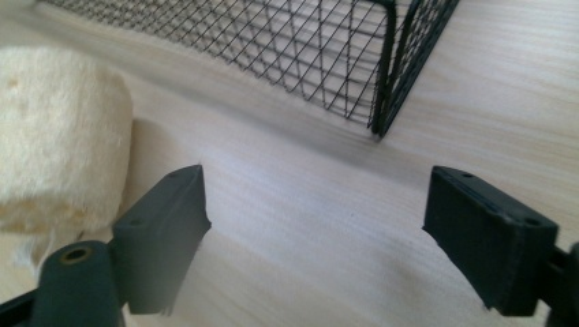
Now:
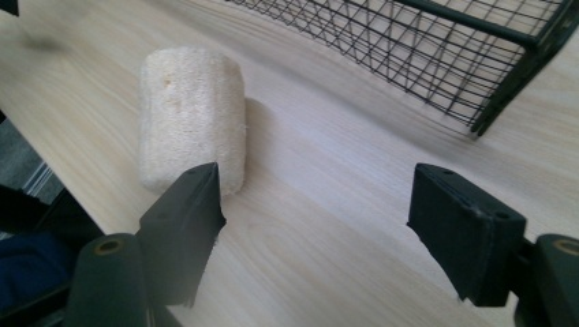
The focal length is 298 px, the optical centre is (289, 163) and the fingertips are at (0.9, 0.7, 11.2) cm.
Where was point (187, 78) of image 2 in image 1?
[42, 78]
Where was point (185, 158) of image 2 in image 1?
[18, 168]
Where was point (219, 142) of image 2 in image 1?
[76, 150]
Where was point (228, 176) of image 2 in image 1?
[87, 193]
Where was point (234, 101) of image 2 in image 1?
[108, 110]
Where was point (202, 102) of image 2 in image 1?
[60, 106]
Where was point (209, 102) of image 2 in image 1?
[70, 106]
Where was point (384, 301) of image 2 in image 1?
out of view
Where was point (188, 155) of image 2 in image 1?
[24, 164]
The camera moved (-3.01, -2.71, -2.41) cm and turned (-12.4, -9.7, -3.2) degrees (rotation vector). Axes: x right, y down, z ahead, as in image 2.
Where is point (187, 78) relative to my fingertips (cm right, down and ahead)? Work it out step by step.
In image 1: (42, 78)
Lens distortion: small
With the camera's turn undone = (42, 78) rotated by (12.4, 9.7, 3.2) degrees = (107, 5)
Shift in x = 107 - 187 = -80 px
Pixels from centre = 107 - 289 = -182 px
Depth = (focal length * move right - pixels from centre * move ahead) / shift = (298 * (-3.01) - (-182) * (-2.41)) / (-80) = (-896.98 - 438.62) / (-80) = -1335.6 / (-80) = 16.7 cm
Right of the camera = (x - centre x) * depth / focal length = (187 - 289) * 16.7 / 298 = -5.7 cm
Down from the camera = (y - centre y) * depth / focal length = (78 - 163) * 16.7 / 298 = -4.8 cm
From the fingertips = (right, down, depth) - fingertips = (-5.7, -4.8, 16.7) - (0.9, 0.7, 11.2) = (-6.6, -5.5, 5.5) cm
Between the fingers? no
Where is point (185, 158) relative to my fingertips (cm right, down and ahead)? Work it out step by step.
In image 1: (18, 168)
Lens distortion: small
With the camera's turn undone = (18, 168) rotated by (12.4, 9.7, 3.2) degrees = (95, 94)
Shift in x = 95 - 185 = -90 px
Pixels from centre = 95 - 289 = -194 px
Depth = (focal length * move right - pixels from centre * move ahead) / shift = (298 * (-3.01) - (-194) * (-2.41)) / (-90) = (-896.98 - 467.54) / (-90) = -1364.52 / (-90) = 15.2 cm
Right of the camera = (x - centre x) * depth / focal length = (185 - 289) * 15.2 / 298 = -5.3 cm
Down from the camera = (y - centre y) * depth / focal length = (158 - 163) * 15.2 / 298 = -0.3 cm
From the fingertips = (right, down, depth) - fingertips = (-5.3, -0.3, 15.2) - (0.9, 0.7, 11.2) = (-6.2, -1.0, 4.0) cm
Between the fingers? no
